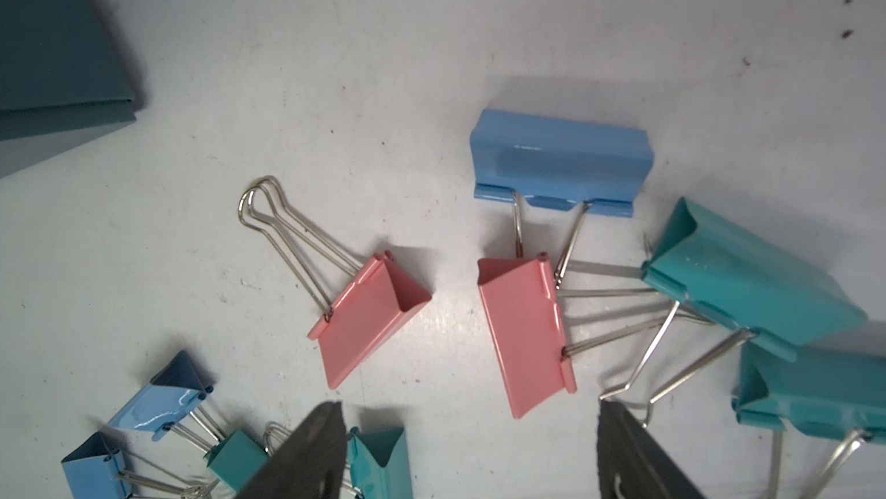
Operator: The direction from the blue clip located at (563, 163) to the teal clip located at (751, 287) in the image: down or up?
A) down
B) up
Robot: A) down
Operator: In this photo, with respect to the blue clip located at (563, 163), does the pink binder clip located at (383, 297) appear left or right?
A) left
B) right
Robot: A) left
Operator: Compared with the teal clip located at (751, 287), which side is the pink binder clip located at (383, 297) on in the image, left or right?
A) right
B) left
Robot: B) left
